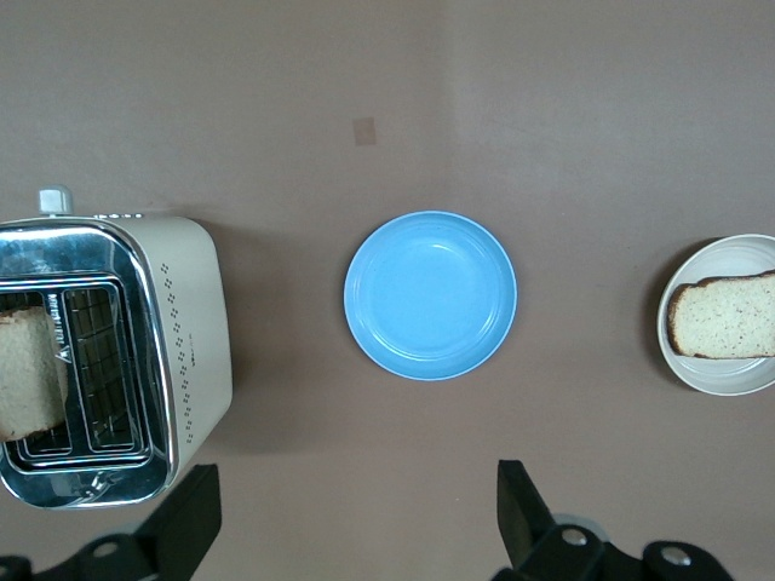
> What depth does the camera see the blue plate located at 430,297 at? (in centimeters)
About 55.2 centimeters.
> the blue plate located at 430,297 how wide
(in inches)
About 7.8 inches.
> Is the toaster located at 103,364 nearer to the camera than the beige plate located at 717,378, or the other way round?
The toaster.
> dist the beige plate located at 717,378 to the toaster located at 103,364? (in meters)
About 0.673 meters.
